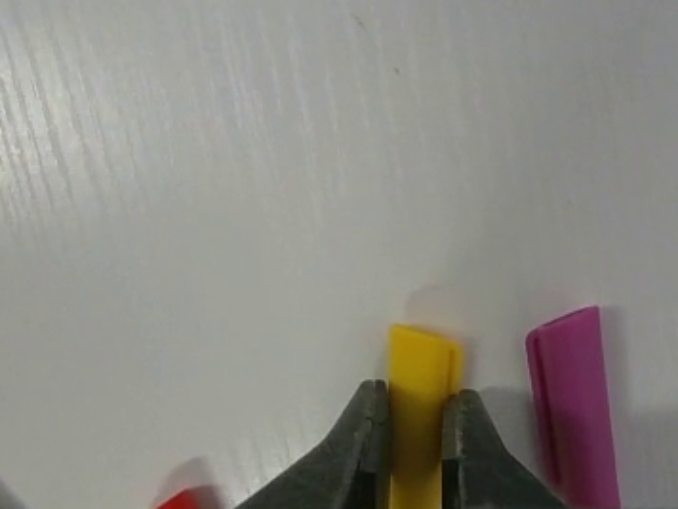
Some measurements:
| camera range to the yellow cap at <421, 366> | 14.2 centimeters |
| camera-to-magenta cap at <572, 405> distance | 13.6 centimeters |
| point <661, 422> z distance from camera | 13.9 centimeters |
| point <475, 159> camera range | 14.3 centimeters |
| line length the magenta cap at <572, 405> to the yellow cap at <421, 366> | 3.0 centimeters |
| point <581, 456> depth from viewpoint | 13.7 centimeters |
